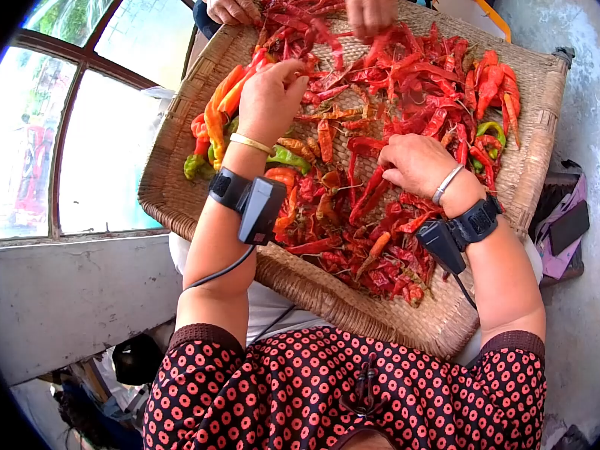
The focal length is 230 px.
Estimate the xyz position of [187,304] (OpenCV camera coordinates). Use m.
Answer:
(-0.128, 0.089, 0.229)

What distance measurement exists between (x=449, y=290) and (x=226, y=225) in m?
0.317

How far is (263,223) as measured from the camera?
229 millimetres

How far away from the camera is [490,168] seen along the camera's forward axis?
24.5 centimetres

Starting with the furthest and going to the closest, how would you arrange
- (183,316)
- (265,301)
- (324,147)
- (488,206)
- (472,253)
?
(265,301), (324,147), (183,316), (472,253), (488,206)

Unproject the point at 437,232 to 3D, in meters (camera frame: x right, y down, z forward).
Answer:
(0.142, 0.009, 0.209)

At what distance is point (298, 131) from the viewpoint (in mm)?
356

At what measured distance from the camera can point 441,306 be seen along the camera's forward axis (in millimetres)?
282

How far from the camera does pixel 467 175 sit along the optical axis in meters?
0.193

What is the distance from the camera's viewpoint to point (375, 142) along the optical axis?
0.980 feet

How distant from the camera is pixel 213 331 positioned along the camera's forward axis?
0.210m

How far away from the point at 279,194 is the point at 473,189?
198mm

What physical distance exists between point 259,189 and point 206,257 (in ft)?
0.332

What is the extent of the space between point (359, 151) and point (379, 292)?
0.226m

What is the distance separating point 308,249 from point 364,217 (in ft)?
0.333

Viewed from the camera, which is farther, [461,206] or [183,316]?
[183,316]

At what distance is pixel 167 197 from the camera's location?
36.9 centimetres

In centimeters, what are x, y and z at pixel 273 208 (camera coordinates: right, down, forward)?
(-2.6, -1.6, 22.5)

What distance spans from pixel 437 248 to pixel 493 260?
0.067m

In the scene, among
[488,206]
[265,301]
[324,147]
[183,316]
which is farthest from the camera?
[265,301]

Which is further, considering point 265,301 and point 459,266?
point 265,301

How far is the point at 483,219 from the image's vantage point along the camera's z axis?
6.98 inches
